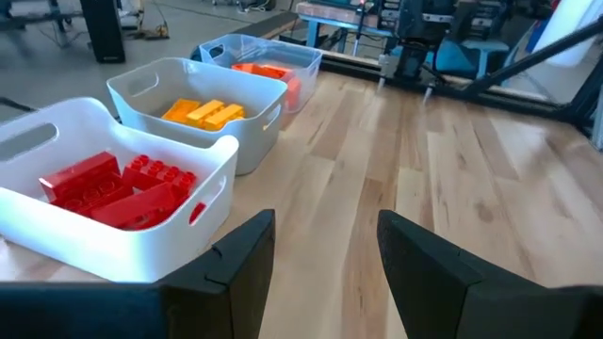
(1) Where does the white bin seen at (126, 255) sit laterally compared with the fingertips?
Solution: With respect to the gripper tips, the lateral displacement of the white bin seen at (126, 255) is 5.2 in left.
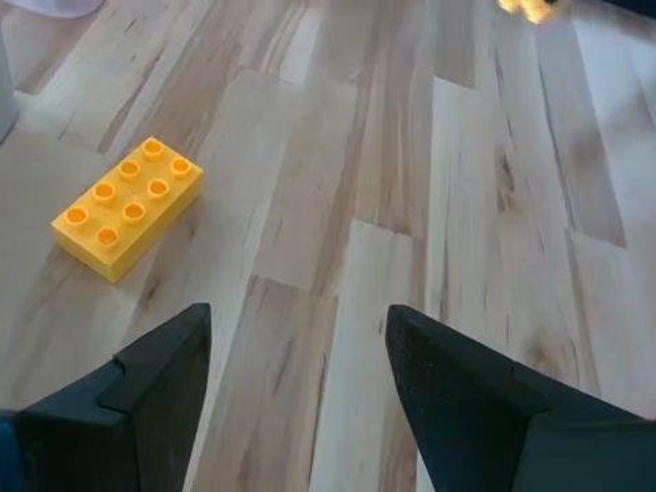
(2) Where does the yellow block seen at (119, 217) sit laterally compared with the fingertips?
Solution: With respect to the gripper tips, the lateral displacement of the yellow block seen at (119, 217) is 2.9 in left.
